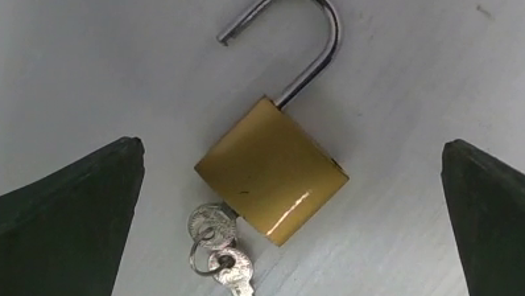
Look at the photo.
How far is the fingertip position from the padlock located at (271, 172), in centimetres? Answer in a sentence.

The gap from the gripper tips to the padlock located at (271, 172) is around 0.8 cm.

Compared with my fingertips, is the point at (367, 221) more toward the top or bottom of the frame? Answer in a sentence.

The point at (367, 221) is closer to the bottom edge than the fingertips.

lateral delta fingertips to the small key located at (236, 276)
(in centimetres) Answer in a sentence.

Compared with the fingertips, the small key located at (236, 276) sits off to the side by 1.8 cm left.

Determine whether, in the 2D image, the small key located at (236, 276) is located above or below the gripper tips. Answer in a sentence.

In the 2D image, the small key located at (236, 276) is below the gripper tips.

